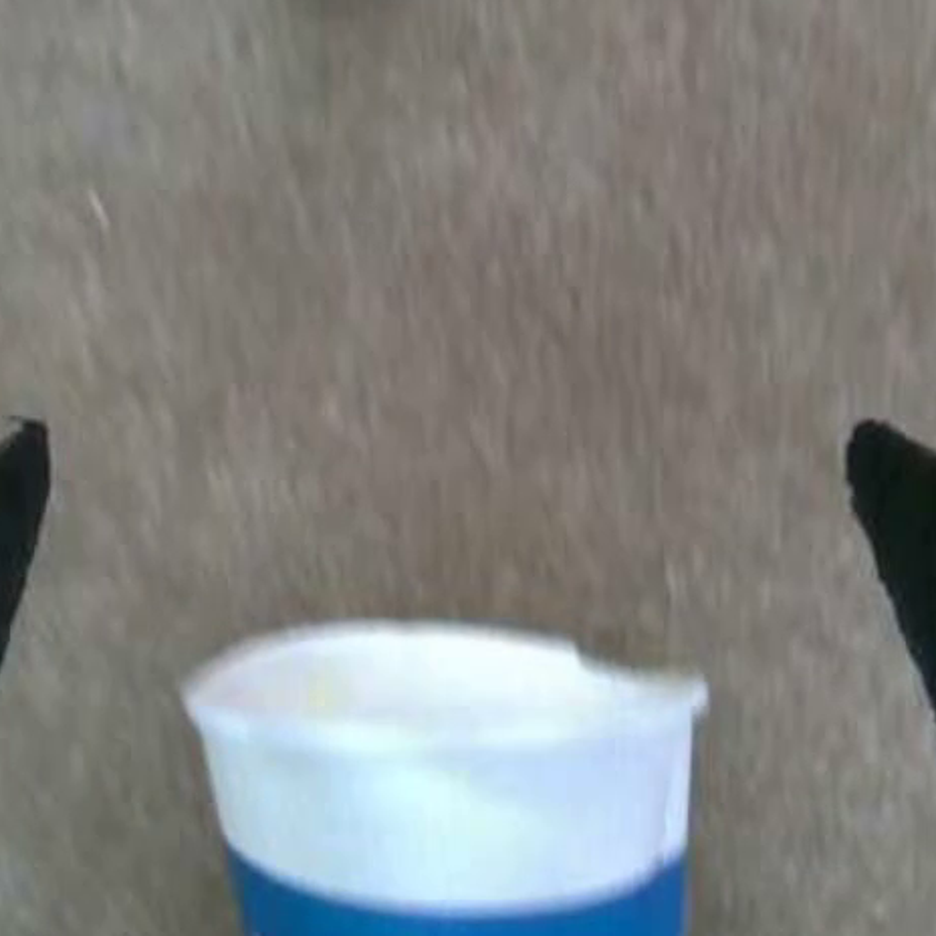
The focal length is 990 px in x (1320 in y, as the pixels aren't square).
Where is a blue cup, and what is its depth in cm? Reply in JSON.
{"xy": [450, 799], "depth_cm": 14.8}
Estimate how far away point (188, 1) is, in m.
0.247
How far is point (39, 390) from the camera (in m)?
0.243
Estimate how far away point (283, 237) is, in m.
0.239
